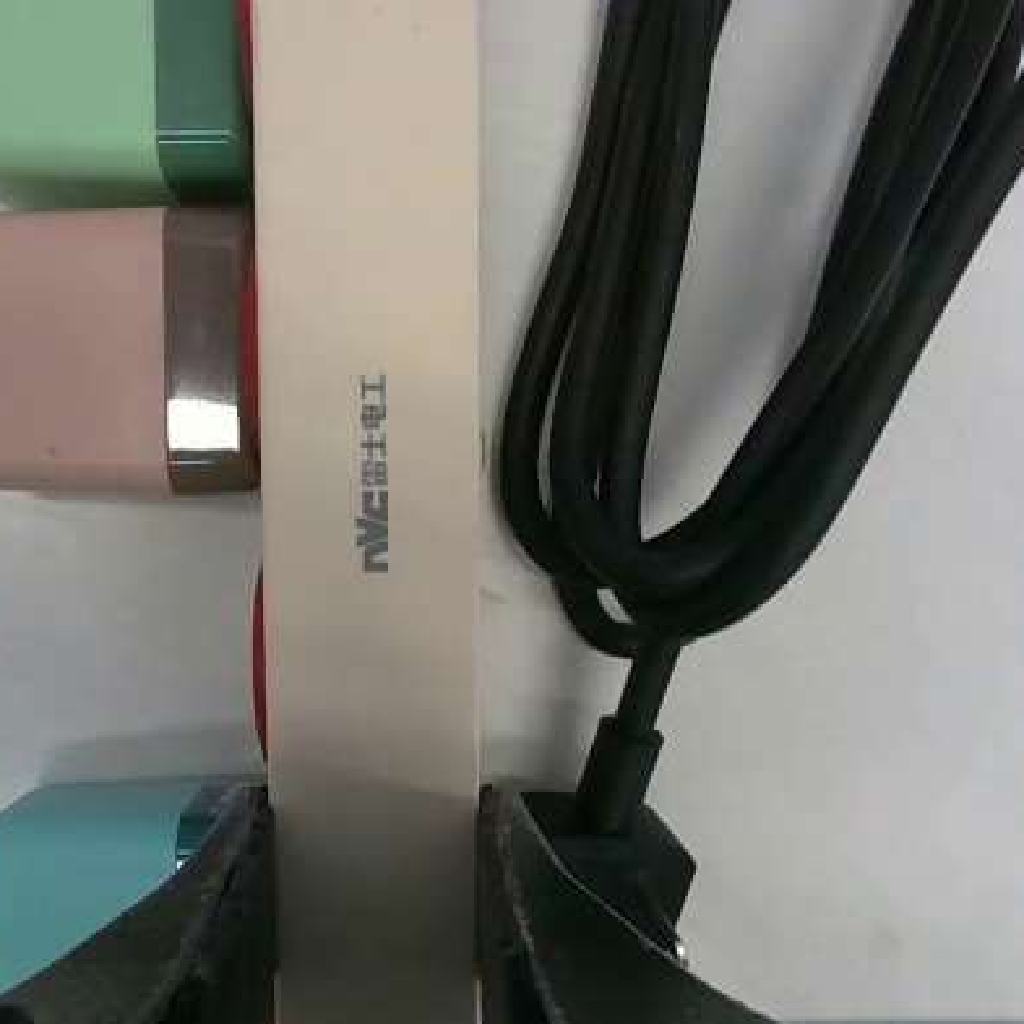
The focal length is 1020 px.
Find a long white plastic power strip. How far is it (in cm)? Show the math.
Position in the image: (371, 392)
Endpoints: (267, 625), (475, 624)
Size in pixels = sqrt((475 - 267)^2 + (625 - 624)^2) = 208 px
Physical size ≈ 2.7 cm
Depth = focal length * physical size / size in pixels = 1020 * 2.7 / 208 = 13.2 cm
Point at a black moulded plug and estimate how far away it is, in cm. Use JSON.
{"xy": [626, 814], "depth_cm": 17.6}
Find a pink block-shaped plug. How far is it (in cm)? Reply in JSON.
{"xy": [79, 353], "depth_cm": 14.7}
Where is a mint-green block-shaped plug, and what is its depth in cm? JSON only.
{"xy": [79, 92], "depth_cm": 14.6}
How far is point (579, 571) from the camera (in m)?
0.18
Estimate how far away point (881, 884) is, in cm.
20.9
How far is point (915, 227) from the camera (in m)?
0.17
